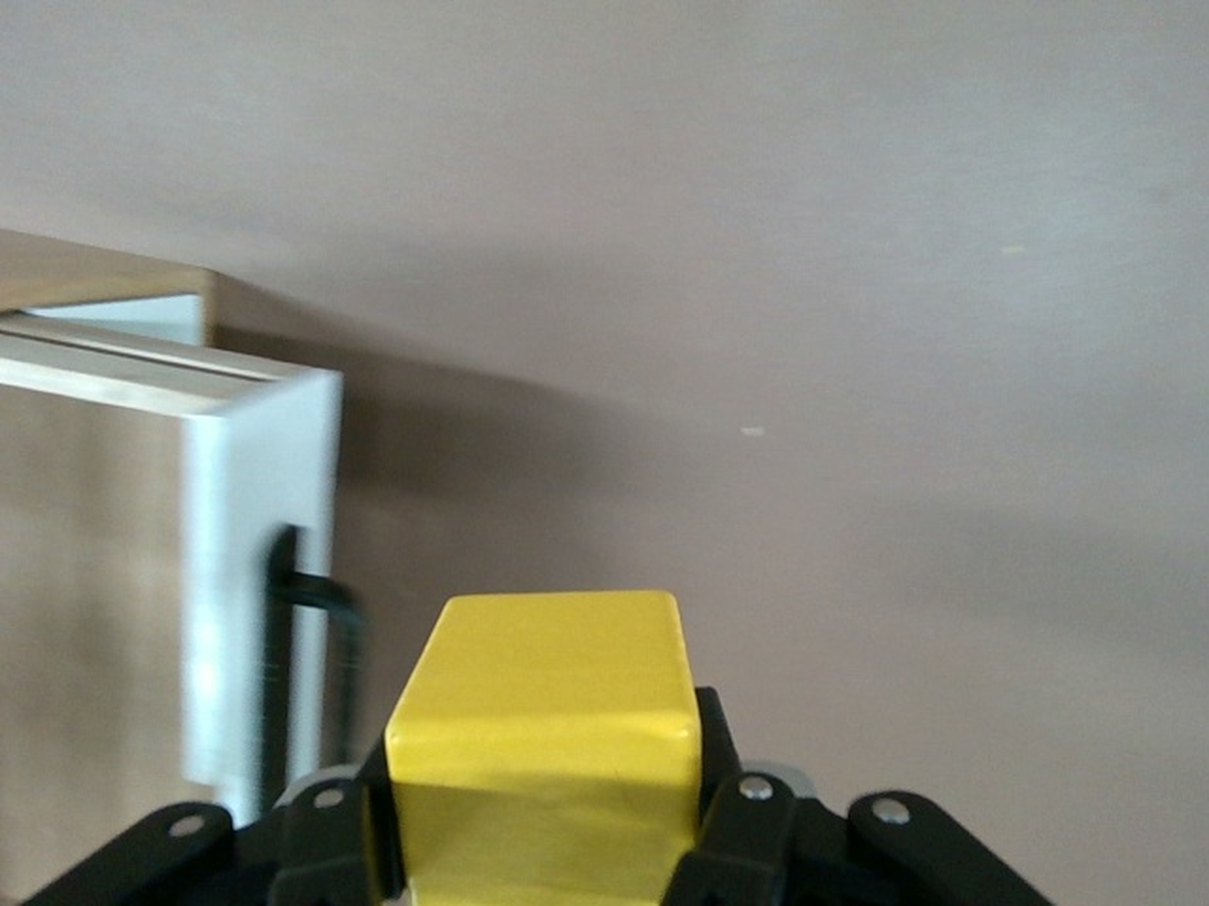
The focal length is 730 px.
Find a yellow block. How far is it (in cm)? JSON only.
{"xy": [543, 731], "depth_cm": 12.6}
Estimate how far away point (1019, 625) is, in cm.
40.5
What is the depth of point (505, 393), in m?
0.407
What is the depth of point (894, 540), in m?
0.401
